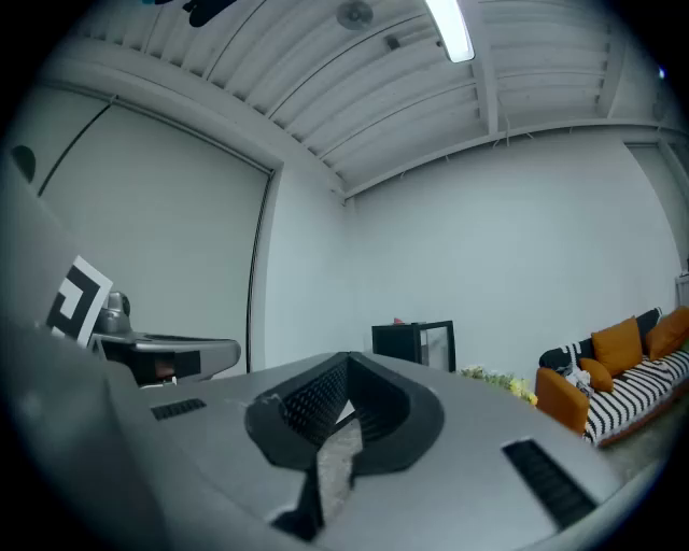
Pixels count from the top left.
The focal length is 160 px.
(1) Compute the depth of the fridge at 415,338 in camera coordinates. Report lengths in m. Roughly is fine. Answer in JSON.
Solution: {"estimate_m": 1.0}
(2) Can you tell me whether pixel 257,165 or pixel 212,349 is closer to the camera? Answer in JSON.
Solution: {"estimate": "pixel 212,349"}
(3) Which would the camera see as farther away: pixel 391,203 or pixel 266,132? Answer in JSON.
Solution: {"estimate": "pixel 391,203"}
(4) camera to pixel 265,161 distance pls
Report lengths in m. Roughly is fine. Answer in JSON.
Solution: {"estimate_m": 1.2}
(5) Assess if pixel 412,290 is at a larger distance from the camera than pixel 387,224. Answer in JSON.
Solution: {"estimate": false}
